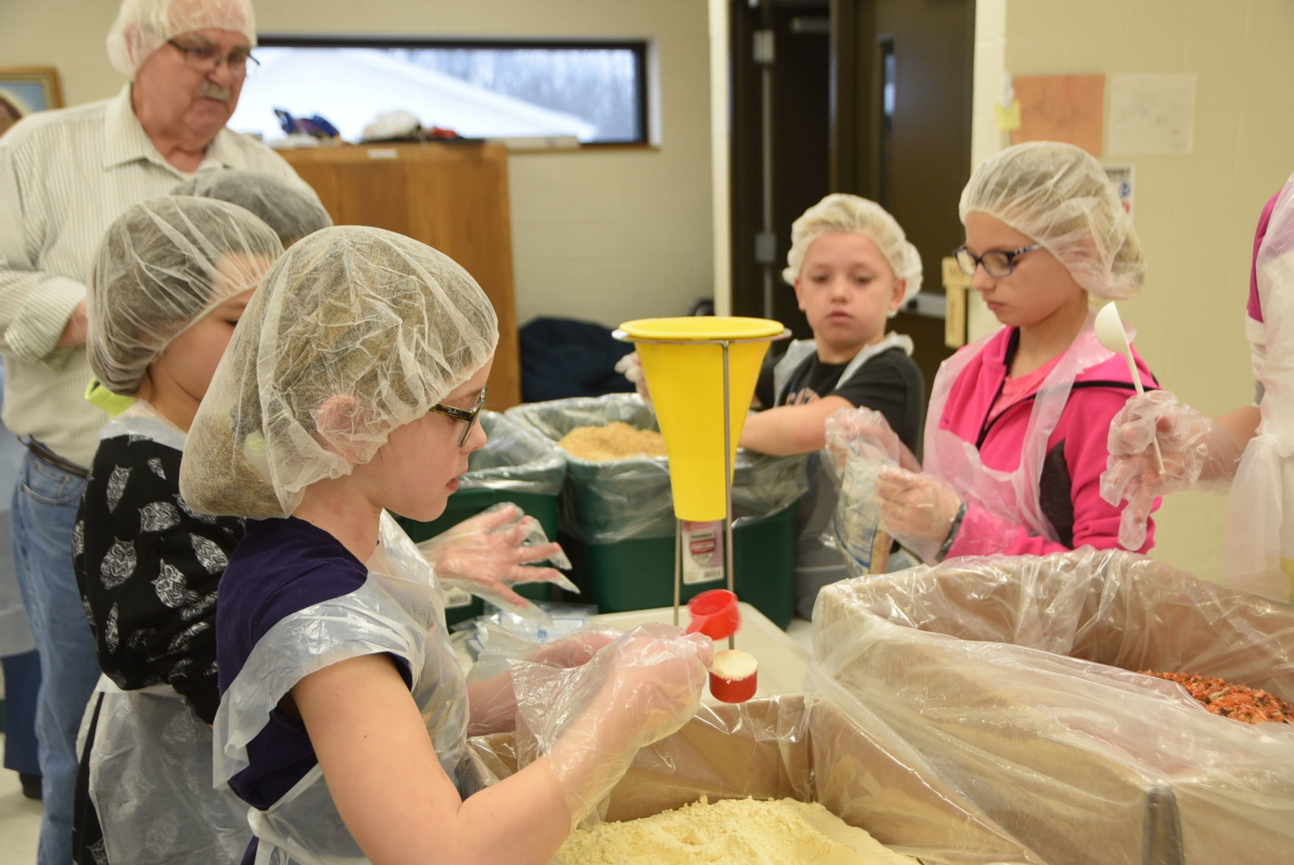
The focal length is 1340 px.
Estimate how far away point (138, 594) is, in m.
1.47
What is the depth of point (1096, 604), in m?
1.57
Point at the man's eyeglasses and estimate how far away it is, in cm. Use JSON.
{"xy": [214, 57], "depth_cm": 219.7}
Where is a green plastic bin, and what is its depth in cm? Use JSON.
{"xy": [644, 516], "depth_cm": 214.7}
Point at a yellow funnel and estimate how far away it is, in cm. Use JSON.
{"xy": [700, 397], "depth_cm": 161.2}
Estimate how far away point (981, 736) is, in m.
1.33
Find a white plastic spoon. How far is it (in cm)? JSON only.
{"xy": [1122, 347], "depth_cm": 157.2}
